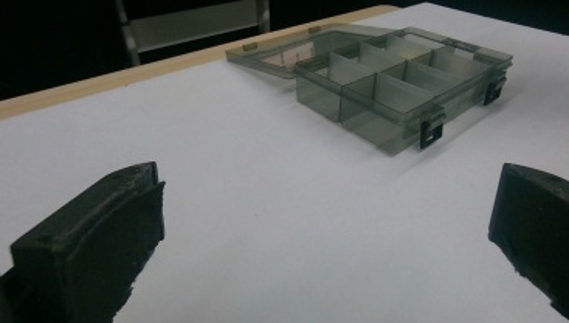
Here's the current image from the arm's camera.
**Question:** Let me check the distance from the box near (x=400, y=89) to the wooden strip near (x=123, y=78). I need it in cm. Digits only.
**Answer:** 30.9

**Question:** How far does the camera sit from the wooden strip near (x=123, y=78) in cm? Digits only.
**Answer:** 39.3

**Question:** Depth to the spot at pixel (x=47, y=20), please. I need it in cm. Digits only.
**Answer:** 104.9

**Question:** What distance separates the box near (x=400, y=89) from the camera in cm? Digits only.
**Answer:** 29.4

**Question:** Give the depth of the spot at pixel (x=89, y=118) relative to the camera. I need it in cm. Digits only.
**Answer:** 32.4

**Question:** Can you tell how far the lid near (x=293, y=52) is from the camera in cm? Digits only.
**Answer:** 44.7

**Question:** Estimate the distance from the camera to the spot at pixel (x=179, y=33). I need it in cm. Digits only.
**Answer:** 109.5

